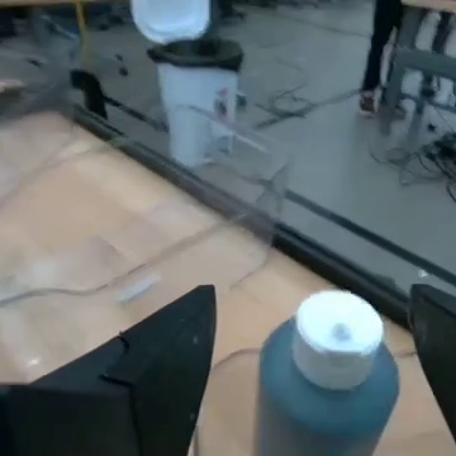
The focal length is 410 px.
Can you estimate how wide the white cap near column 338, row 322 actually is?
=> approx. 2.6 cm
